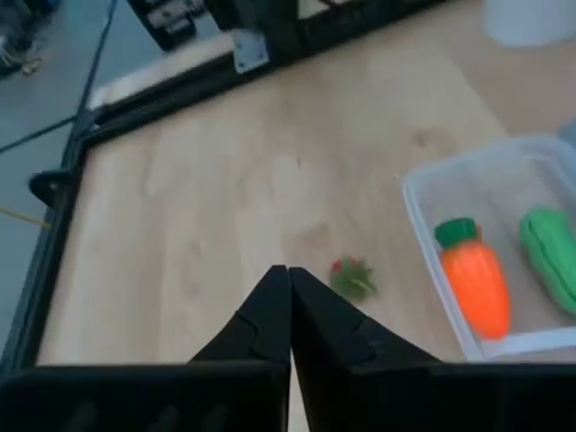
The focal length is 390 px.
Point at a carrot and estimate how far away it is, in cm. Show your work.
Position in the image: (467, 257)
Edge pixels: (451, 219), (502, 337)
Size in the image = √((502 - 451)² + (337 - 219)²) = 129 px
Physical size ≈ 9.0 cm
Depth = focal length · physical size / size in the image = 390 · 9.0 / 129 = 27.2 cm
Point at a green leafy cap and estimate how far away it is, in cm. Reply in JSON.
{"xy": [457, 229], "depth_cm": 29.3}
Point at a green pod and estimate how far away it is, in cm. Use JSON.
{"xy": [574, 282], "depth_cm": 25.2}
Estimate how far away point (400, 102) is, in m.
0.44
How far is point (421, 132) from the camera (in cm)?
40.5
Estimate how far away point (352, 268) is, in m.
0.32
